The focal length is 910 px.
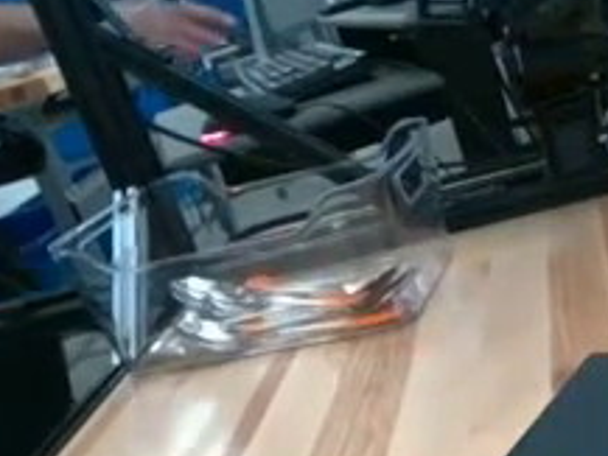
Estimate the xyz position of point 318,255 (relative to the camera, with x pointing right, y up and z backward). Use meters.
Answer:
(0.014, -0.022, -0.719)

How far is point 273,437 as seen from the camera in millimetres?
534

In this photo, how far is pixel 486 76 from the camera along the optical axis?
117.8 centimetres

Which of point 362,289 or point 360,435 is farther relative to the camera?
point 362,289

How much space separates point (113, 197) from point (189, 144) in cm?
7.7

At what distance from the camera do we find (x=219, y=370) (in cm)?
65.7

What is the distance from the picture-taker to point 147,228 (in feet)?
2.642

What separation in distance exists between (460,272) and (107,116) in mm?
317

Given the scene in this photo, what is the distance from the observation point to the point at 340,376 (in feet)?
1.891

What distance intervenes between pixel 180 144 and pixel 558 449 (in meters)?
0.772

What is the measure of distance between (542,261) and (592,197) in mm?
123

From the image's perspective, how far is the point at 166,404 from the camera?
2.095 feet

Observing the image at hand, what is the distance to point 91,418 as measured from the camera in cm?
66.0

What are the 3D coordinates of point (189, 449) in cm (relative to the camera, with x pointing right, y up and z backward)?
(-6.3, -12.9, -56.3)

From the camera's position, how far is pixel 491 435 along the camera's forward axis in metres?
0.446

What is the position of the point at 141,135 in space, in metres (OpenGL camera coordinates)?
(-0.125, 0.075, -0.801)

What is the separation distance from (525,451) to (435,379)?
46.1cm

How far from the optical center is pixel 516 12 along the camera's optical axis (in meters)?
0.546

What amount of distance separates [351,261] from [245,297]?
8.7cm
